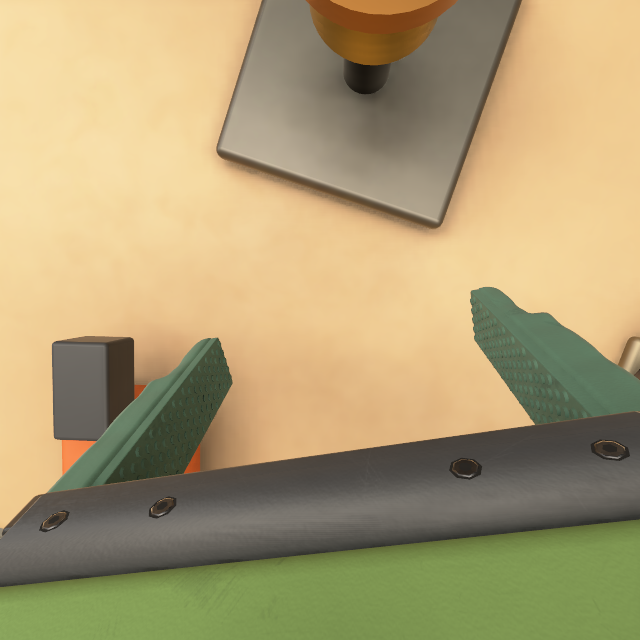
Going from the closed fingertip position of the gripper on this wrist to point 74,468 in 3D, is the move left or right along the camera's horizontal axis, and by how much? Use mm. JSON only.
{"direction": "left", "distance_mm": 75}

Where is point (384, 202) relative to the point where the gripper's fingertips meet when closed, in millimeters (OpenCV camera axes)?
(26, -76, 54)

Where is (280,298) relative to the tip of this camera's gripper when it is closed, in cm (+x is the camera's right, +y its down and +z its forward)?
(-3.5, -2.2, 7.5)

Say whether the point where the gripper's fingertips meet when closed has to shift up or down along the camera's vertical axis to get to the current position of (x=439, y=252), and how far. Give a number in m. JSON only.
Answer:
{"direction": "up", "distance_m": 0.050}

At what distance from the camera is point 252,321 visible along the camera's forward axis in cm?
26.2

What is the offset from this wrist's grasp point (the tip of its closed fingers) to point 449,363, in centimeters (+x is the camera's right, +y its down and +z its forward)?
(6.9, 1.8, 7.3)

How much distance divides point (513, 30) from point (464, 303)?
16.1cm

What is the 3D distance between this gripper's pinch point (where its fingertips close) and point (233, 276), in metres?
0.106

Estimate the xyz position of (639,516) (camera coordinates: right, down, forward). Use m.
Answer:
(0.040, 0.025, 0.052)

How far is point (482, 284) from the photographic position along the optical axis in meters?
0.254

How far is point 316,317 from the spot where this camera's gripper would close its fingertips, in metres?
0.077

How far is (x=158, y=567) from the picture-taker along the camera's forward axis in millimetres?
61

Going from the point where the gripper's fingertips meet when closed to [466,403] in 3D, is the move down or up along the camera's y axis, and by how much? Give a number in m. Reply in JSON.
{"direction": "down", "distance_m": 0.043}

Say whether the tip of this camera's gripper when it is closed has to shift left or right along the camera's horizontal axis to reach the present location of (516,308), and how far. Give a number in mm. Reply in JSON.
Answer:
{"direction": "right", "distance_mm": 57}

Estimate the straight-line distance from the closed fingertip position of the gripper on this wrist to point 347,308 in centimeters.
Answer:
7.6

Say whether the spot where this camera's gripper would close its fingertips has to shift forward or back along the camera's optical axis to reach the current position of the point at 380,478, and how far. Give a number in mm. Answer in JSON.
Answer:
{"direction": "back", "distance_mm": 119}

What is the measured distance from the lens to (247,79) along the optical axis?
0.781ft

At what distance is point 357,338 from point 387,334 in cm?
1.9

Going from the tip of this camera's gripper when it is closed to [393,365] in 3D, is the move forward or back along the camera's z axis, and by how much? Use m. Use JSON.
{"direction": "forward", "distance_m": 0.075}

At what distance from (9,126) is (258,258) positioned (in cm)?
17.6
